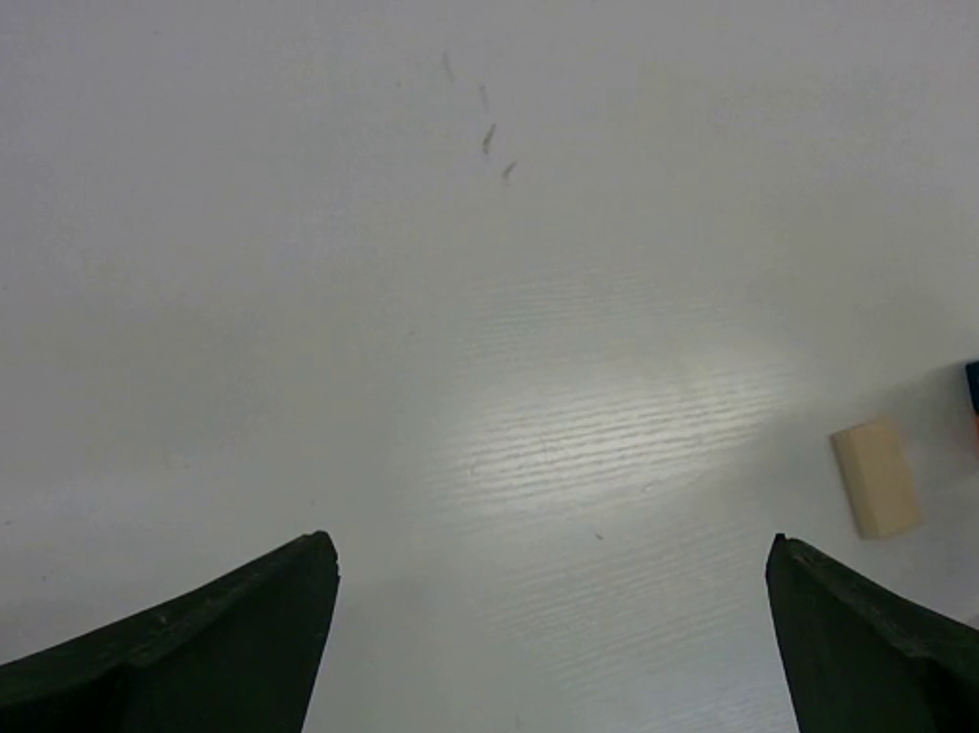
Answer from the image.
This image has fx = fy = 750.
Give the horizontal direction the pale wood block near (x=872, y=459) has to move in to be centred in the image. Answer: Left
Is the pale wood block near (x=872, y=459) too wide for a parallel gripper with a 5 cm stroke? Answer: Nope
